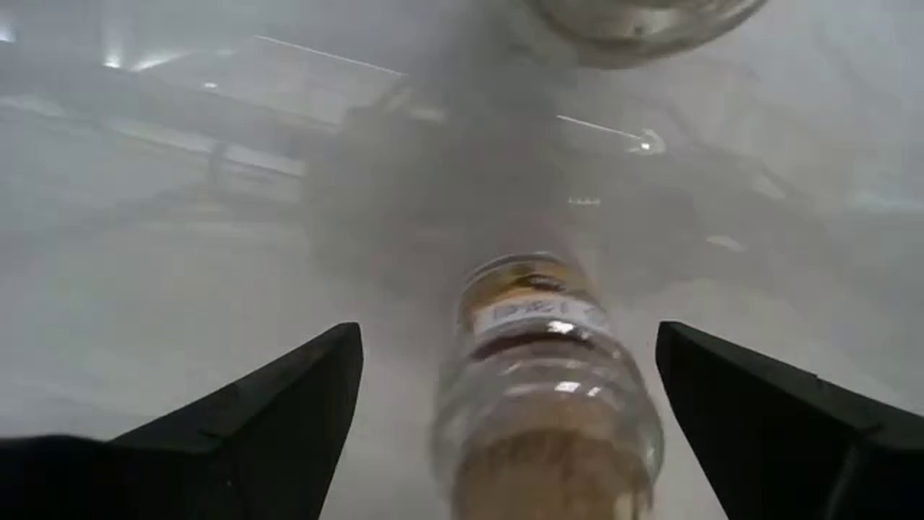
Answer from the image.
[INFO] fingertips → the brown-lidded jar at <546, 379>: 36 millimetres.
